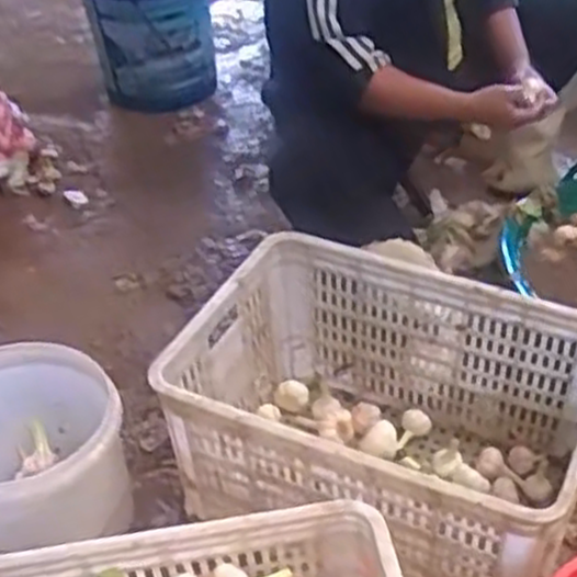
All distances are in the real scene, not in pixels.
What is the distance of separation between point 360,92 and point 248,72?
0.92 meters

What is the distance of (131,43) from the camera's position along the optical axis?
7.043 ft

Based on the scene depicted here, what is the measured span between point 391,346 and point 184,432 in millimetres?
385

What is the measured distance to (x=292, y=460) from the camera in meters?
1.03

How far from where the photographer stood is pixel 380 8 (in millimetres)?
1459

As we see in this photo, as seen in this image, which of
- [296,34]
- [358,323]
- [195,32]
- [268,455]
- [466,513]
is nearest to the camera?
[466,513]

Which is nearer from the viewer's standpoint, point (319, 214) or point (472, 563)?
point (472, 563)

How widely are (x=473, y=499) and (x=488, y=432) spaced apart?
418 millimetres

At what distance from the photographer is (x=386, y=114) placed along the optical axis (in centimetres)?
151.0

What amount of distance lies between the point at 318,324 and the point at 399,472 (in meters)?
0.45

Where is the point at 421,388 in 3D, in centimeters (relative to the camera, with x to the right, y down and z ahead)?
(20.9, 15.8, 134.2)

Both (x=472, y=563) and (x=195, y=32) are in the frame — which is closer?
(x=472, y=563)

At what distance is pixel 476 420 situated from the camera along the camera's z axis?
1.32 m

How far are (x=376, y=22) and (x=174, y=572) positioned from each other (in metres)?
0.95

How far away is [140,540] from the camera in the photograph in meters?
0.88

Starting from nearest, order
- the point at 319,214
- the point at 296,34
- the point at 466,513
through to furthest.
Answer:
1. the point at 466,513
2. the point at 296,34
3. the point at 319,214

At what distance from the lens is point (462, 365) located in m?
1.27

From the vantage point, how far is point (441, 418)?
1.36 metres

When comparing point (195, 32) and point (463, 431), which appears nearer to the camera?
point (463, 431)

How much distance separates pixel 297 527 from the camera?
90.3cm

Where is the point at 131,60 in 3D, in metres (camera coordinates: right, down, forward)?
(-0.357, -0.518, 2.185)

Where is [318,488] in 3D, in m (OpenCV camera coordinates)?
(0.037, 0.247, 1.051)

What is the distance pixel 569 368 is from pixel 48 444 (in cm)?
76.6
